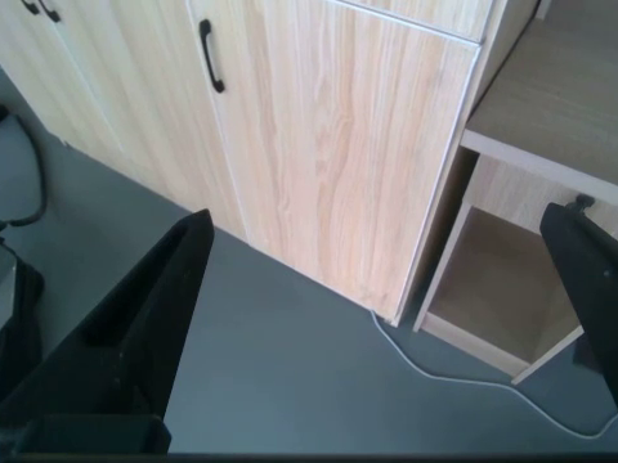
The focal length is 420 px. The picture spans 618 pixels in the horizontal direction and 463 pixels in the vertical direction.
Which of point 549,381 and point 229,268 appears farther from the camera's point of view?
point 229,268

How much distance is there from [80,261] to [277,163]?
2.532ft

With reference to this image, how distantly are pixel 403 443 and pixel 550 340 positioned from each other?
1.316 ft

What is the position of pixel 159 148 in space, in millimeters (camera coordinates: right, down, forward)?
(-354, -195, 1037)

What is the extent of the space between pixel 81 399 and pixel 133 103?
0.991 meters

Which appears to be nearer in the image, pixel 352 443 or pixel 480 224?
pixel 352 443

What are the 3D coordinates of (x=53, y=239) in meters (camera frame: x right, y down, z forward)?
(-0.756, 0.026, 1.308)

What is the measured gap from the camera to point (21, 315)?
1.035 meters

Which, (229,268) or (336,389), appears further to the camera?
(229,268)

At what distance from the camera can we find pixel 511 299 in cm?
101.7

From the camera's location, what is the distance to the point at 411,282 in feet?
2.885

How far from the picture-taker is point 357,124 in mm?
635

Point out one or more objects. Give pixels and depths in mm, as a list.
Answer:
- floor [310,347]: 1096 mm

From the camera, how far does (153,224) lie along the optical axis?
1.335 m

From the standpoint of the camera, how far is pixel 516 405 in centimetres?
100.1

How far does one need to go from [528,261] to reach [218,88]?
86.3 centimetres

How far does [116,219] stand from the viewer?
4.426 feet

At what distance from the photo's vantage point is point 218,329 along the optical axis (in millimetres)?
1130
